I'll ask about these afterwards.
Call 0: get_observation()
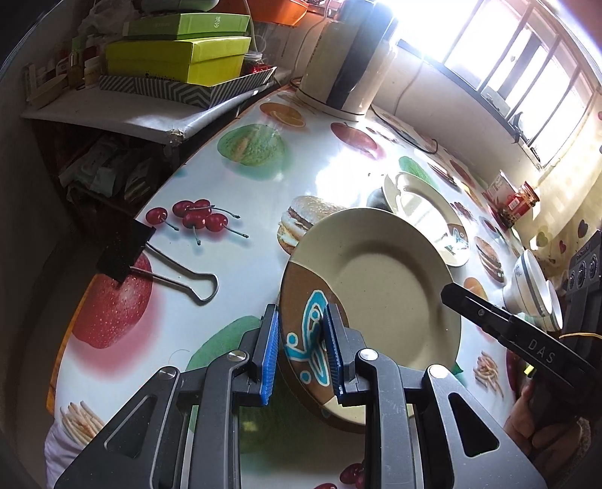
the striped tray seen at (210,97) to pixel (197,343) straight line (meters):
0.304
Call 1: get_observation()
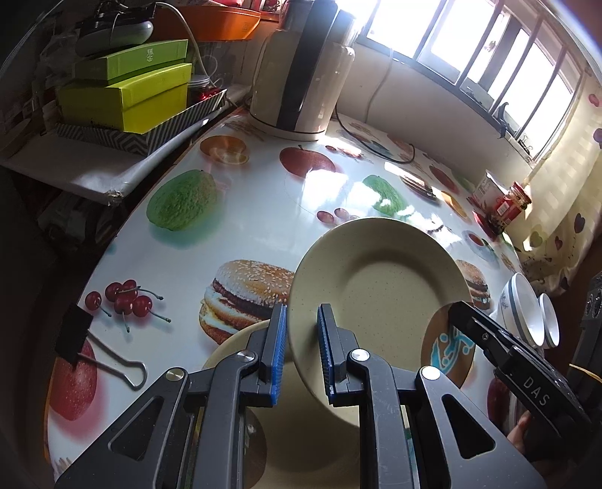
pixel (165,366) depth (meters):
0.131
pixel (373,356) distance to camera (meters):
0.076
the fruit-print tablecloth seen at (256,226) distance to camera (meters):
0.223
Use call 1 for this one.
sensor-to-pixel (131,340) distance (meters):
0.132
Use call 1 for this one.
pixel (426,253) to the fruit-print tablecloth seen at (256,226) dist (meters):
0.156
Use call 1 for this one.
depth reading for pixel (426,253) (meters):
0.158
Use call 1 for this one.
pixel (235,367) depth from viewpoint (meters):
0.071
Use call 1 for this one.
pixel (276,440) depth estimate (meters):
0.121
